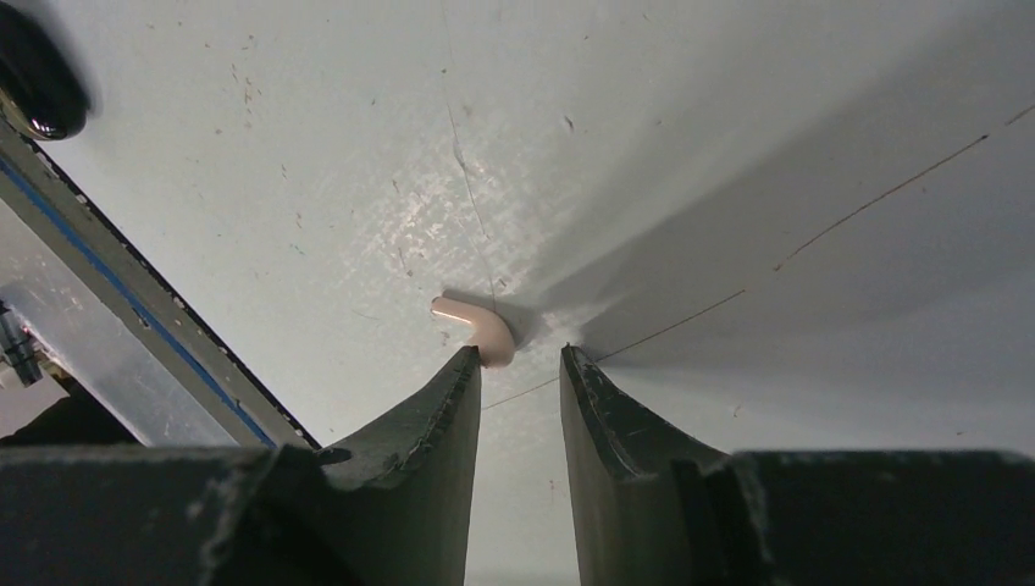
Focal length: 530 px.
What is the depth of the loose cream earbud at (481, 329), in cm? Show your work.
True size: about 3.0 cm
Opposite edges: (445, 292), (512, 361)
Size in pixels = sqrt((512 - 445)^2 + (361 - 292)^2) = 96 px
Distance = focal length * true size / size in pixels = 530 * 3.0 / 96 = 16.6 cm
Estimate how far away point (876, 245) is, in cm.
9.3
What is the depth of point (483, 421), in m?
0.200
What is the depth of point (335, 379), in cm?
25.0
